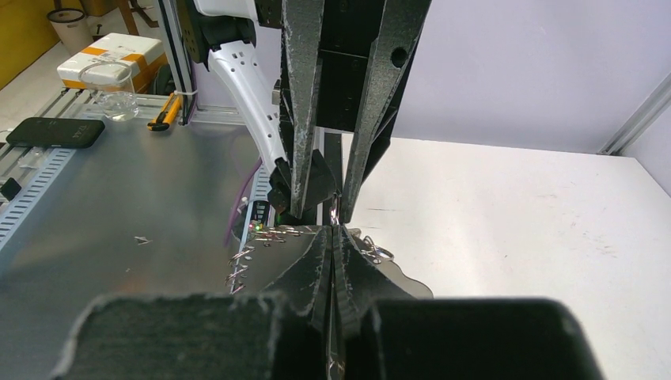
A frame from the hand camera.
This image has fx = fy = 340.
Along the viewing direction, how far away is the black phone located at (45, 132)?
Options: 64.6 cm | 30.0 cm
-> 64.6 cm
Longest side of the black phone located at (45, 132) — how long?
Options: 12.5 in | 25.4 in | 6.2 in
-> 6.2 in
